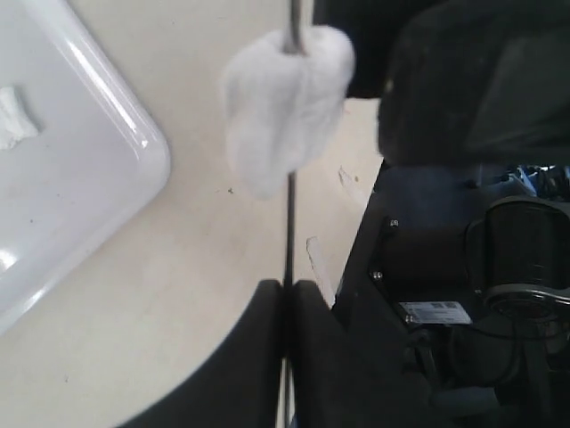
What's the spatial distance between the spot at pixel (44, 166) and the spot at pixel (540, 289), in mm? Approx. 359 mm.
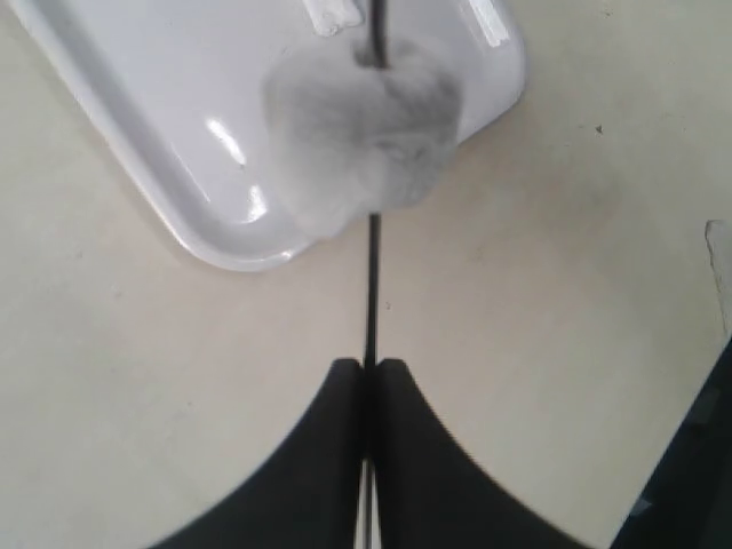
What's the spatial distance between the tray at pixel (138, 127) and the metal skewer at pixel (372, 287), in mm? Approx. 111 mm.
